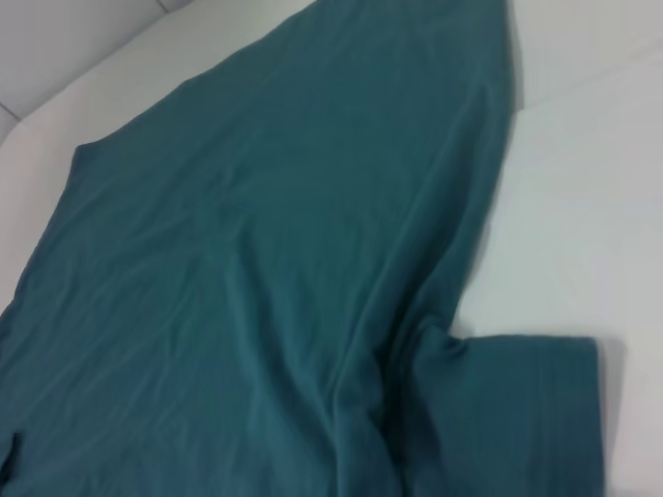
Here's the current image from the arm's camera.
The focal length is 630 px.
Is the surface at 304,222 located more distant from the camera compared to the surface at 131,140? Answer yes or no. no
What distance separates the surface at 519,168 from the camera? 32.3cm
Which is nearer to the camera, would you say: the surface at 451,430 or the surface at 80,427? the surface at 451,430
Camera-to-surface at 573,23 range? 36.9cm
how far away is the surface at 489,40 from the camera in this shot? 40.8cm
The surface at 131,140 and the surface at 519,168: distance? 51.7cm
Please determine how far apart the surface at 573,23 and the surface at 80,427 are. 39.9cm
